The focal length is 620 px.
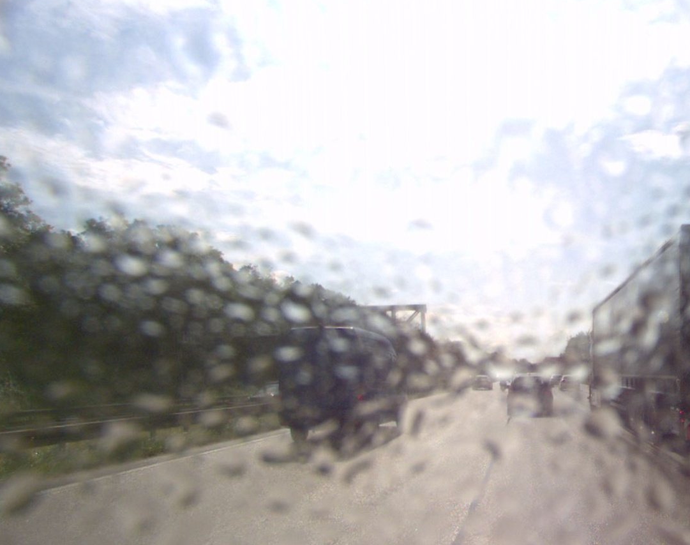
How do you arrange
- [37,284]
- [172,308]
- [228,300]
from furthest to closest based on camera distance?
[228,300] > [172,308] > [37,284]

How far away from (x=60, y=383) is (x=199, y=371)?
20.8 metres

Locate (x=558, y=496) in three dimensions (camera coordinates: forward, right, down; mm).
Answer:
(7122, 2635, 2742)

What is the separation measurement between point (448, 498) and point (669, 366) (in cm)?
465

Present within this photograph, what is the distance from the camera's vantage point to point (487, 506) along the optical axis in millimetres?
6842

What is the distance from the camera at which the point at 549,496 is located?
23.0 ft

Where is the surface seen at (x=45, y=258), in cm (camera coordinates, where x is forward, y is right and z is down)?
(5810, -2233, -45)

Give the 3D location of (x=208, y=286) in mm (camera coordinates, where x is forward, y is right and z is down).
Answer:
(68301, -12522, 1786)

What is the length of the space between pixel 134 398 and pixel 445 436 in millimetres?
45144

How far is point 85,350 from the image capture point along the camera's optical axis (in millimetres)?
60709

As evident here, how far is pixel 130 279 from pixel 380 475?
5408 centimetres

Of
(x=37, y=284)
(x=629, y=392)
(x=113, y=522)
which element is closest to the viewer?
(x=113, y=522)

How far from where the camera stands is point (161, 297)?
6344cm

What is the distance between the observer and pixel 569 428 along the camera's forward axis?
1623 centimetres

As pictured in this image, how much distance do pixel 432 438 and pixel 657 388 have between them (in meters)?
5.81

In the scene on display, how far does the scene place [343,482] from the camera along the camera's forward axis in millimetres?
9003

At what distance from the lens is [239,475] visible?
415 inches

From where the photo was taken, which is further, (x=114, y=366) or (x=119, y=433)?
(x=114, y=366)

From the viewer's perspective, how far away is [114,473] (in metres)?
11.5

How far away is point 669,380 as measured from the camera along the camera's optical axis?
9.82 metres

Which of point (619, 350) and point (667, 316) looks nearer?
point (667, 316)

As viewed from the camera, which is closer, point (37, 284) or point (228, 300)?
point (37, 284)

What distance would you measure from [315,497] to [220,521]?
1.56m
